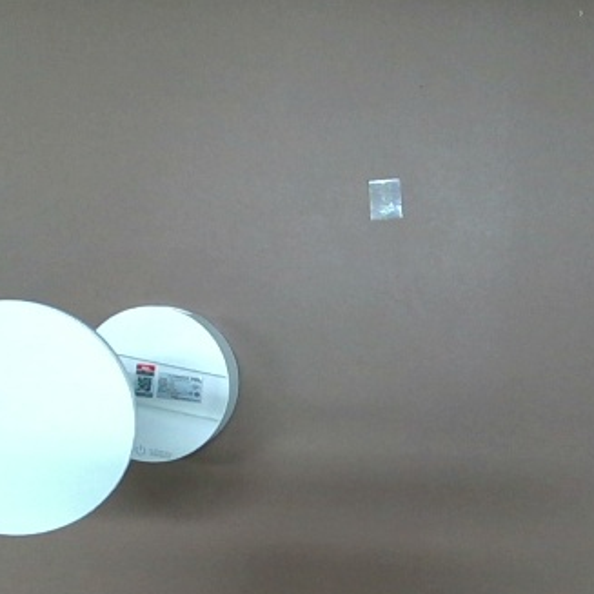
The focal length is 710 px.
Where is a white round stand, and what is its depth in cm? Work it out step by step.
Location: (177, 360)
Endpoints: (156, 308), (195, 449)
Span in pixels = sqrt((195 - 156)^2 + (449 - 308)^2) = 146 px
Physical span: about 10.9 cm
Depth = focal length * physical span / span in pixels = 710 * 10.9 / 146 = 53.0 cm
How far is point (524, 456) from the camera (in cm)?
54.2
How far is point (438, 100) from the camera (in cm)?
52.4
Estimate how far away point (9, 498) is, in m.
0.349
